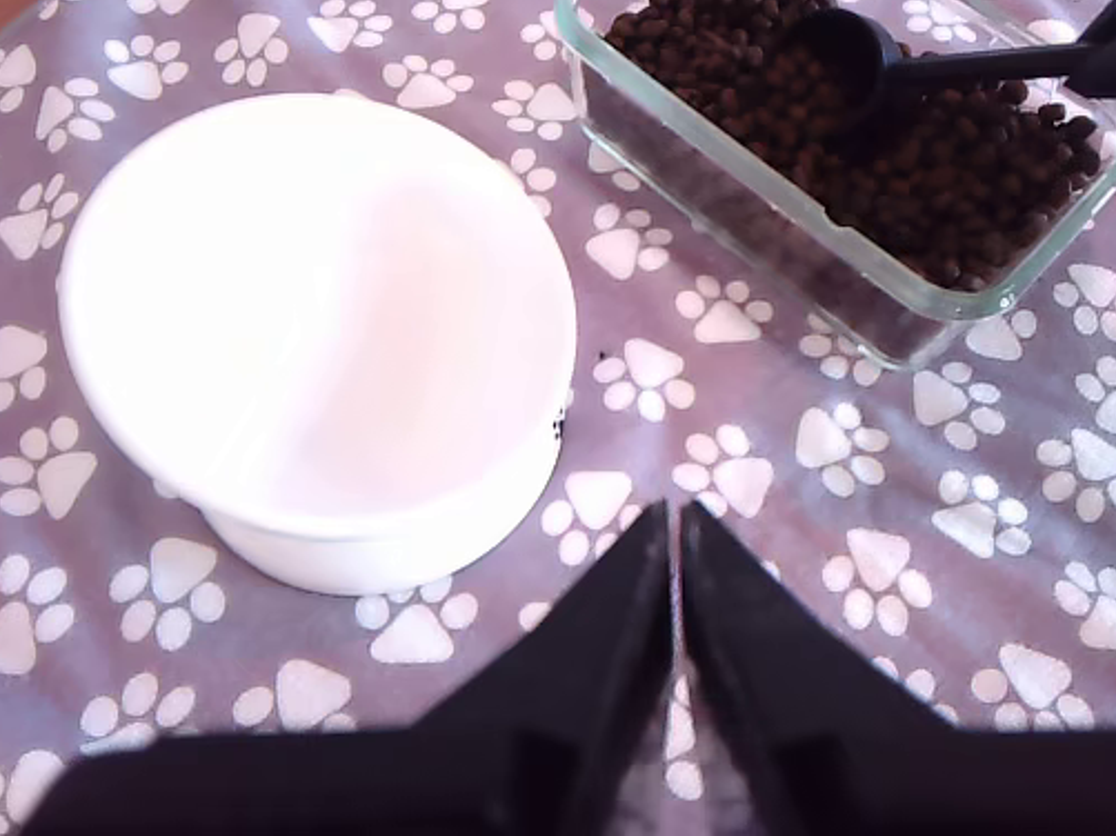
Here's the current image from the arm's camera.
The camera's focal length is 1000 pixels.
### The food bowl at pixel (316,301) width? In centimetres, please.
14.9

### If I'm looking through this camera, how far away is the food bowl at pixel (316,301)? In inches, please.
11.9

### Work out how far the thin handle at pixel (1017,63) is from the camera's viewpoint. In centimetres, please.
32.1

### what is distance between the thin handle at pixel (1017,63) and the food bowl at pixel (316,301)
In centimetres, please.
23.0

